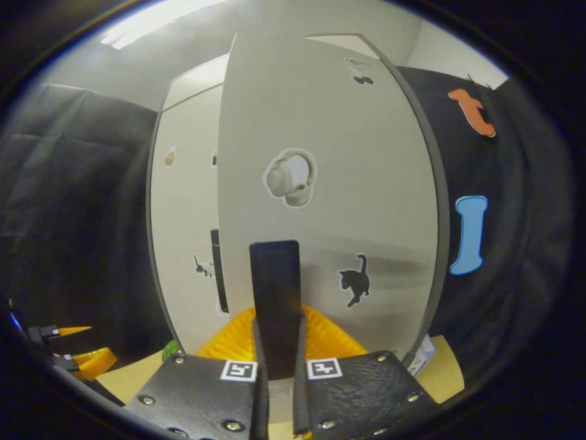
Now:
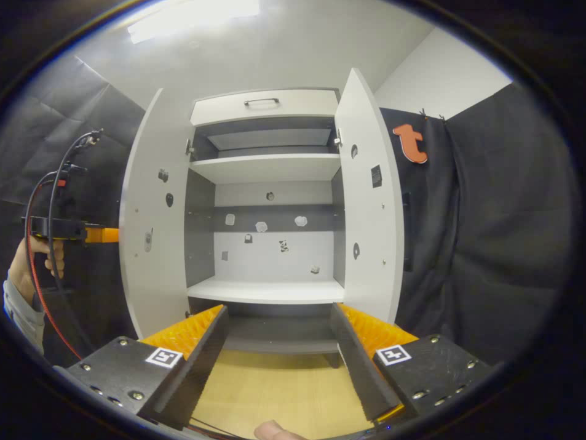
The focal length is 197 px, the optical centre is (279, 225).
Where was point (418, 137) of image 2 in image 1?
[478, 105]
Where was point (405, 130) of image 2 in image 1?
[462, 96]
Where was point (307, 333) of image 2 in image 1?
hidden
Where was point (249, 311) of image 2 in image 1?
hidden
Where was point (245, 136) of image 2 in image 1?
hidden
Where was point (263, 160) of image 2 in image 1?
hidden
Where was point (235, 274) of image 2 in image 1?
hidden
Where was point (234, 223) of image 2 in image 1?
hidden
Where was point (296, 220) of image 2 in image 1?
hidden
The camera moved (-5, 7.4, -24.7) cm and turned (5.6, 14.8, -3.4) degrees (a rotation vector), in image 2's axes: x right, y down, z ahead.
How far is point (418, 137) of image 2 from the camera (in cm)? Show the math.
Same point in image 1: (478, 105)
Lens distortion: too large to triangulate
Depth ≈ 76.5 cm
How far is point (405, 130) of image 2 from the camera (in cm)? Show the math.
Same point in image 1: (462, 96)
Lens distortion: too large to triangulate
Depth ≈ 78.4 cm
